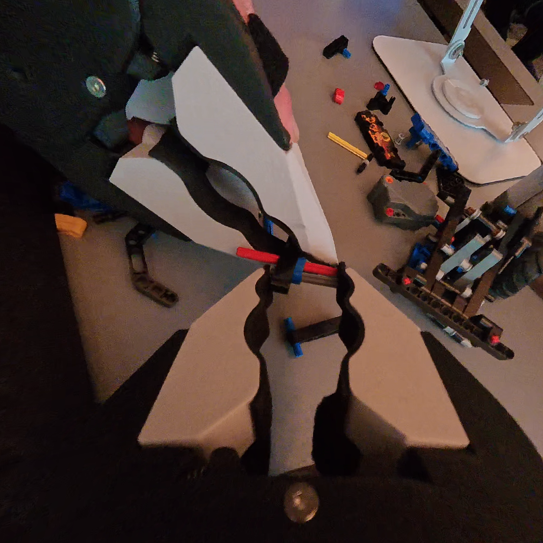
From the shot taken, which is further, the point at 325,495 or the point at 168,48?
the point at 168,48

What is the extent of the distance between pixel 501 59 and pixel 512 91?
0.281 feet

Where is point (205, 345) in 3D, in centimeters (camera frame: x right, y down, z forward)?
(-1.8, 2.2, 8.7)

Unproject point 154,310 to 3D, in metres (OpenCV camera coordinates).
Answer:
(-0.063, 0.023, 0.171)

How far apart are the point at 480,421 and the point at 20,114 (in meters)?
0.170

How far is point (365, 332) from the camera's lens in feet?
0.286

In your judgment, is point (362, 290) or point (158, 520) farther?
point (362, 290)

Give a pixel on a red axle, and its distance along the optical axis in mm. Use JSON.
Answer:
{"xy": [256, 255], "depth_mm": 142}

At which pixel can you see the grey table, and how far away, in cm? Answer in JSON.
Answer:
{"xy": [333, 8], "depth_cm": 38.6}

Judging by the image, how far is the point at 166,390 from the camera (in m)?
0.074

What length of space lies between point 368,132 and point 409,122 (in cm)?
8.0

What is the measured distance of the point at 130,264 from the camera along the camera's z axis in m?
0.172

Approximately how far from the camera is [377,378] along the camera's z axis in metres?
0.072

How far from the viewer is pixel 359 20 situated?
391 millimetres

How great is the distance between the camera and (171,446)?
0.061 m

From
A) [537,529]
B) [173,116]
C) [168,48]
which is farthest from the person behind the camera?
[173,116]

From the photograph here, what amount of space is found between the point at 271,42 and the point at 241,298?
0.099m

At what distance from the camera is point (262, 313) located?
11.4 centimetres

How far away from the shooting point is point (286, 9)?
354 millimetres
